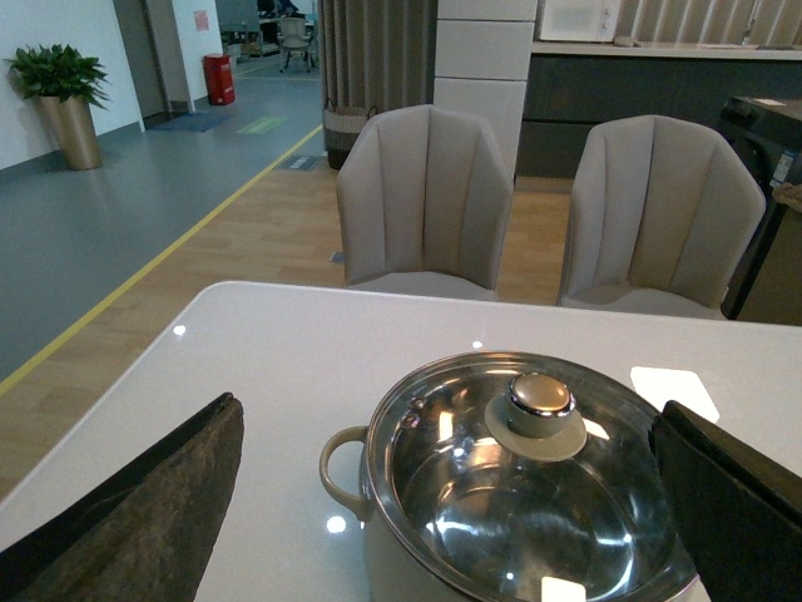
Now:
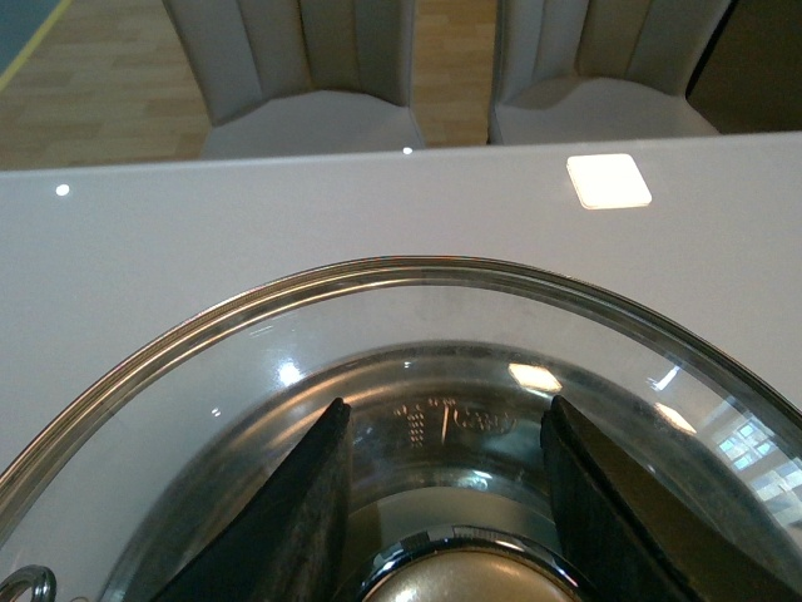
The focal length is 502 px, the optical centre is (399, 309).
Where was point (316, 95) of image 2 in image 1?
[424, 274]
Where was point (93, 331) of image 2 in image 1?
[302, 371]
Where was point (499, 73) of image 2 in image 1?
[566, 275]
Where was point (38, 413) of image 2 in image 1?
[270, 405]
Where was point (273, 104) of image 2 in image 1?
[392, 276]
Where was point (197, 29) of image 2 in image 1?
[354, 221]
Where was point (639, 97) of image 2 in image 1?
[680, 305]
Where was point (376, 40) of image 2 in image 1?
[476, 242]
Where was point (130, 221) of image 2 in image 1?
[324, 318]
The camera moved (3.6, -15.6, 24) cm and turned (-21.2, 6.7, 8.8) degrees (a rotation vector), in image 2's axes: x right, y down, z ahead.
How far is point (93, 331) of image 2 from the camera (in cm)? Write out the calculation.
Match in image 1: (302, 371)
Lens distortion: small
With the camera's turn undone = (302, 371) rotated by (21.2, -6.7, -8.8) degrees = (233, 202)
Shift in x = 233 - 93 = 140 px
Pixels from centre = 233 - 399 = -166 px
Depth = (focal length * move right - pixels from centre * move ahead) / shift = (502 * 3.6 - (-166) * 24) / 140 = (1807.2 - (-3984)) / 140 = 5791.2 / 140 = 41.4 cm
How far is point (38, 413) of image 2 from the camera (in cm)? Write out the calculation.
Match in image 1: (270, 405)
Lens distortion: small
With the camera's turn undone = (270, 405) rotated by (21.2, -6.7, -8.8) degrees = (209, 242)
Shift in x = 209 - 38 = 171 px
Pixels from centre = 209 - 399 = -190 px
Depth = (focal length * move right - pixels from centre * move ahead) / shift = (502 * 3.6 - (-190) * 24) / 171 = (1807.2 - (-4560)) / 171 = 6367.2 / 171 = 37.2 cm
